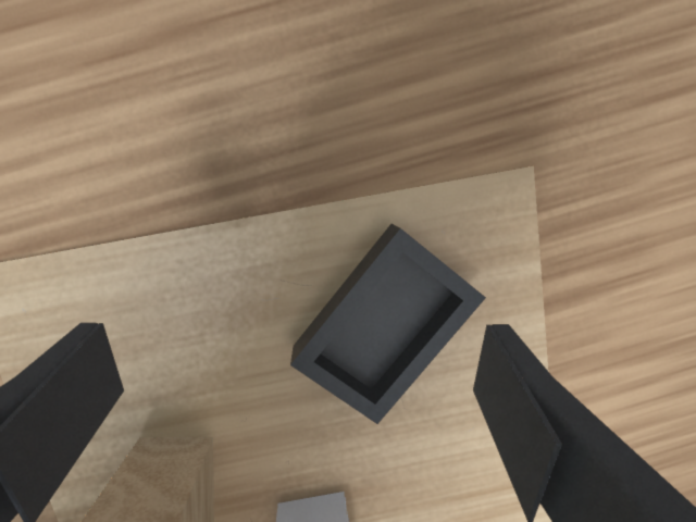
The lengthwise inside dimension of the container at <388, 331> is 2.6 in.
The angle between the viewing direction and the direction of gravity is 12 degrees.
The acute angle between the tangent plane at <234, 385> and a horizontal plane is 0 degrees.
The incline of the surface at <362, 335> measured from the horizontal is 0 degrees.
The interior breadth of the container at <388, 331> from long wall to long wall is 1.5 in.
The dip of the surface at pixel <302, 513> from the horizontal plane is 90 degrees.
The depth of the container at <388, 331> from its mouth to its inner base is 0.6 in.
